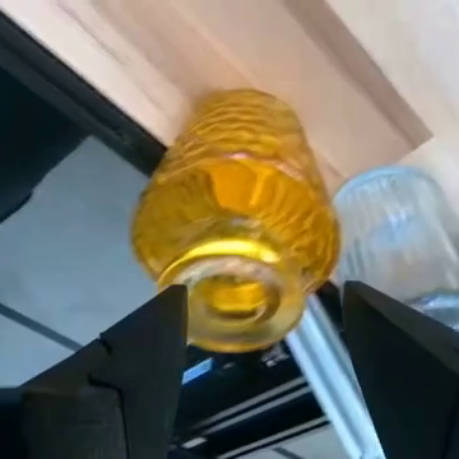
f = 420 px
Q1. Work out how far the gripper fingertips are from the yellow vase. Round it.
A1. 2 centimetres

